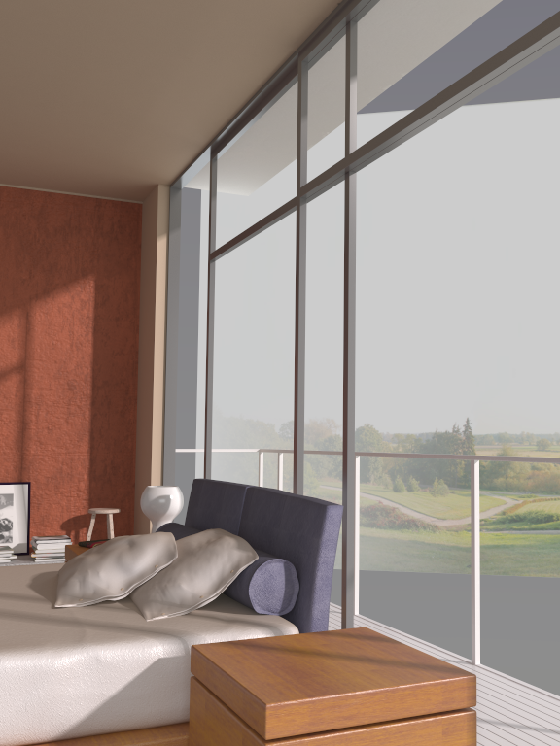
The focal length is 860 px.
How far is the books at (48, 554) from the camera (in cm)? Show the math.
Opposite edges: (31, 555), (64, 554)
Actual size ≈ 24.7 cm
Apparent size = √((64 − 31)² + (555 − 554)²) = 33 px
Depth = focal length × actual size / apparent size = 860 × 24.7 / 33 = 643.7 cm
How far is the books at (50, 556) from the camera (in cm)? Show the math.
Opposite edges: (32, 556), (64, 556)
Actual size ≈ 23.9 cm
Apparent size = 64 − 32 = 32 px
Depth = focal length × actual size / apparent size = 860 × 23.9 / 32 = 642.3 cm
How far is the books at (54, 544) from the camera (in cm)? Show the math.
Opposite edges: (31, 543), (72, 543)
Actual size ≈ 30.7 cm
Apparent size = 72 − 31 = 41 px
Depth = focal length × actual size / apparent size = 860 × 30.7 / 41 = 644.0 cm
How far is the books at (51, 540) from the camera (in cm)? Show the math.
Opposite edges: (31, 542), (70, 538)
Actual size ≈ 29.4 cm
Apparent size = √((70 − 31)² + (542 − 538)²) = 39 px
Depth = focal length × actual size / apparent size = 860 × 29.4 / 39 = 648.3 cm
